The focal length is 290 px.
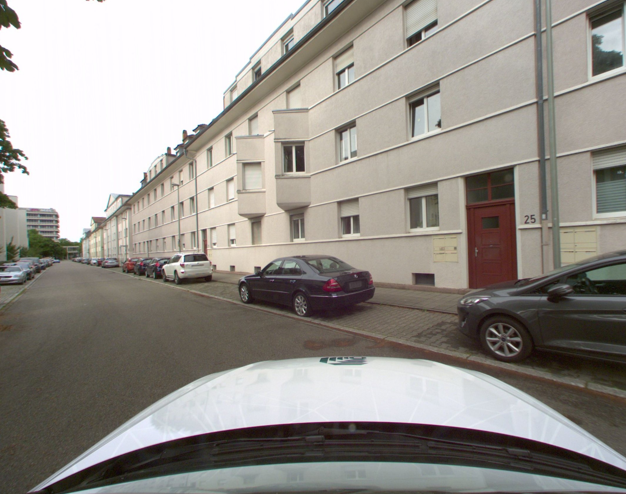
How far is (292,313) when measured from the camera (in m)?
7.46

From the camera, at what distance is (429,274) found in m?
8.85

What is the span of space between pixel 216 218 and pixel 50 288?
9.95m

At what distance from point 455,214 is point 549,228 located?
2.29 m

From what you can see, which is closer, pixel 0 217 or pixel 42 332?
pixel 42 332

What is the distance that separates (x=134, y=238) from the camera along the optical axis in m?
46.2

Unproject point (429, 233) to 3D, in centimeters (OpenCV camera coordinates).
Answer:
(366, -42, 860)

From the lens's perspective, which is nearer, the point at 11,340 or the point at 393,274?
the point at 11,340

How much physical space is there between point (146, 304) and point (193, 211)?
16908 mm

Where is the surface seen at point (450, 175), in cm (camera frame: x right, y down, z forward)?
(407, -210, 808)

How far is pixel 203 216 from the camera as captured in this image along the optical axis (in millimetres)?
23483

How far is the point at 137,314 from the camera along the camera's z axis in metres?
8.34

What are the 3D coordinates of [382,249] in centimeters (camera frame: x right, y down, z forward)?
(254, 9, 1005)

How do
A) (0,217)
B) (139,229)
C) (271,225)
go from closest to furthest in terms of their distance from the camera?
(271,225) → (0,217) → (139,229)

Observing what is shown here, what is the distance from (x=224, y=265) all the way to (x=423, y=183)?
51.2ft

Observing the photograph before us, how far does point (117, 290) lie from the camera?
14706 mm

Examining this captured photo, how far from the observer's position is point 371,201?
10347mm

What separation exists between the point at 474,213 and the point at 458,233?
0.69 meters

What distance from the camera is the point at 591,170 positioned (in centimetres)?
580

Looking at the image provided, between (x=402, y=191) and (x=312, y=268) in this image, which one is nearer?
(x=312, y=268)

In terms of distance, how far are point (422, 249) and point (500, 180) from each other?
3771mm

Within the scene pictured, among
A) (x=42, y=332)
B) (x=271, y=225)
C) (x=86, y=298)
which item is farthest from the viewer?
(x=271, y=225)

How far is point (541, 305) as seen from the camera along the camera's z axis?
328cm
